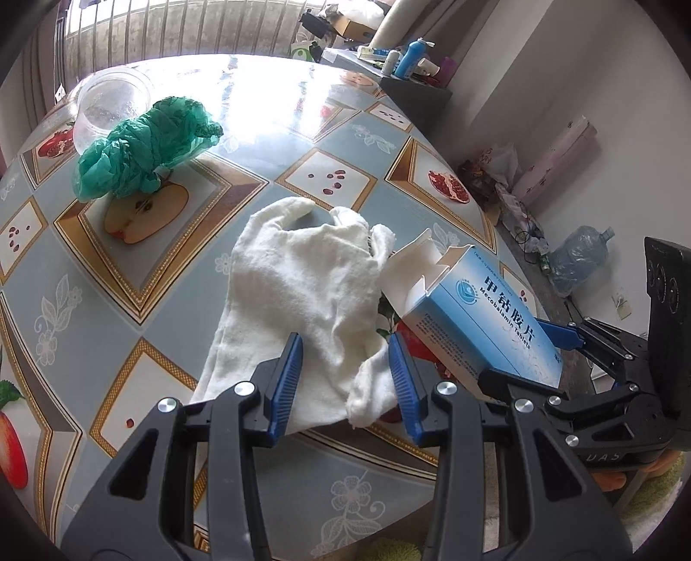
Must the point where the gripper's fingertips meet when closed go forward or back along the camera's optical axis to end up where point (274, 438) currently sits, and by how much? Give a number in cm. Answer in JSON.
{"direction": "back", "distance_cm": 6.6}

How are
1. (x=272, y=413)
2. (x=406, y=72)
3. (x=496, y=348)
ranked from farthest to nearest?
(x=406, y=72) > (x=496, y=348) > (x=272, y=413)

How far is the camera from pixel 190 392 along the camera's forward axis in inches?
4.09

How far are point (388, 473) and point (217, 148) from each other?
0.875ft

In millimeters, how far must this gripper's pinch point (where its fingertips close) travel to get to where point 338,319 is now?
15

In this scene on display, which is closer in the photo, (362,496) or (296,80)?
(362,496)

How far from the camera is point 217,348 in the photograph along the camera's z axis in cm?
11.7

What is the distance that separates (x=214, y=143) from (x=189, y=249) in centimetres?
9.8

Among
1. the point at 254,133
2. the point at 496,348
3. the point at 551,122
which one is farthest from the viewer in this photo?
the point at 551,122

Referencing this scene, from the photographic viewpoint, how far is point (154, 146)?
5.20 inches

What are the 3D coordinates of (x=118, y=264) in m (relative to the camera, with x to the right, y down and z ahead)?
(-0.140, -0.006, 0.118)

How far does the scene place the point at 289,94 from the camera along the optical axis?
0.28 meters

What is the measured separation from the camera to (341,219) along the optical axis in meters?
0.17

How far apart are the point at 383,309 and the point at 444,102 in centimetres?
136.1

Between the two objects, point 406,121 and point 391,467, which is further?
point 406,121

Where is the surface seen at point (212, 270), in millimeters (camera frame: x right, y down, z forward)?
(-78, -3, 140)

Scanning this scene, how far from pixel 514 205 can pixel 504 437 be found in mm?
1490

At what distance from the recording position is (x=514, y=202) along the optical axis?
4.024ft

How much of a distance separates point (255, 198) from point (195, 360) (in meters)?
0.12

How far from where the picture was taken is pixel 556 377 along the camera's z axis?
0.14 metres

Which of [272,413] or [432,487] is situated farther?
[432,487]

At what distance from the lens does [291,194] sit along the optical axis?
0.622ft

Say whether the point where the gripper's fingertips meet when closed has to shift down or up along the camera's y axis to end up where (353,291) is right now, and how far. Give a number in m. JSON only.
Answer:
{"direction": "up", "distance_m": 0.027}

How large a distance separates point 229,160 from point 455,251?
0.19 metres

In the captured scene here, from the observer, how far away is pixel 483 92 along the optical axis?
95.9 cm

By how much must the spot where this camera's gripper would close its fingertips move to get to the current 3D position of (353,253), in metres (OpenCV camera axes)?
(0.004, -0.046, 0.010)

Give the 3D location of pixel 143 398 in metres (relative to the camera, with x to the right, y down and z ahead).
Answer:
(-0.101, 0.061, 0.092)
